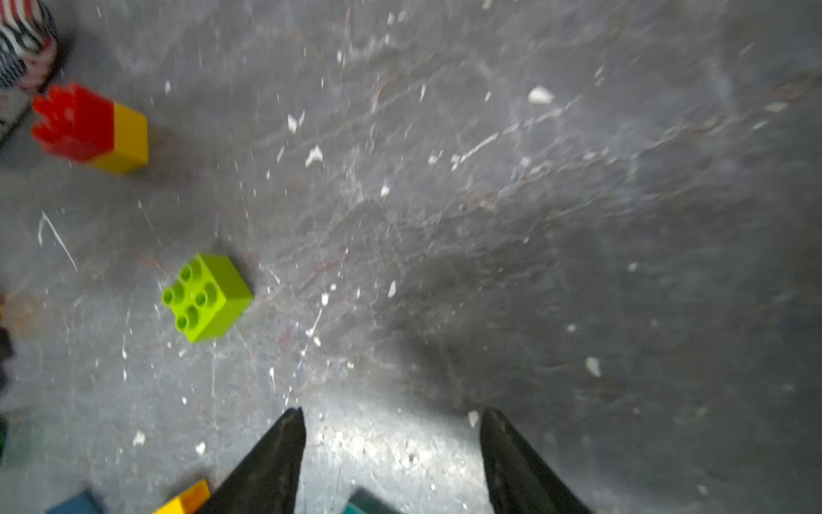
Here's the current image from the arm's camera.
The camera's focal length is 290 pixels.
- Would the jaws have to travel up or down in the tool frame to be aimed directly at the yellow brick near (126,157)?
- You'd move up.
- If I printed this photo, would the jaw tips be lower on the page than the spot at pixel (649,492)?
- No.
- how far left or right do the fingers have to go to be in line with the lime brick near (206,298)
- From here, 3.8 in to the left.
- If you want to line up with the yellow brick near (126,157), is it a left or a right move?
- Left, I think.
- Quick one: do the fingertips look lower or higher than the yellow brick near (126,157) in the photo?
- In the photo, the fingertips appear lower than the yellow brick near (126,157).
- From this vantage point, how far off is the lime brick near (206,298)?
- Roughly 5.8 in from the viewpoint.
